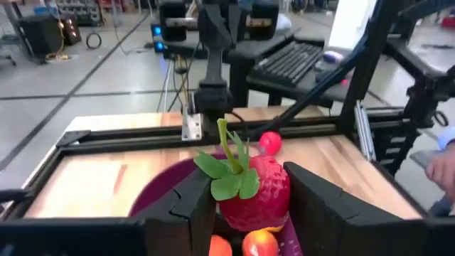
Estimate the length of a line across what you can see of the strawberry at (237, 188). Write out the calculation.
Physical span ≈ 3.0 cm
Edge pixels: (220, 211), (263, 155)
Span in pixels = √((263 - 220)² + (211 - 155)²) = 71 px
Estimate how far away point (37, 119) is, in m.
2.310
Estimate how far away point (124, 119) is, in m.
0.682
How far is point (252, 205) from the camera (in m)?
0.089
